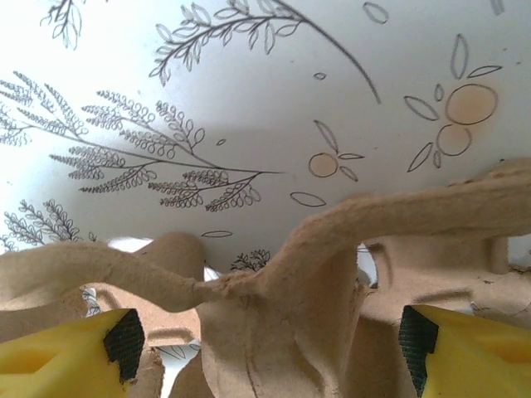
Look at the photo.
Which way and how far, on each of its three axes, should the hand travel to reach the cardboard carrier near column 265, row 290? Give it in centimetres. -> Head 0.2 centimetres left, 1.1 centimetres up and 0.1 centimetres forward.
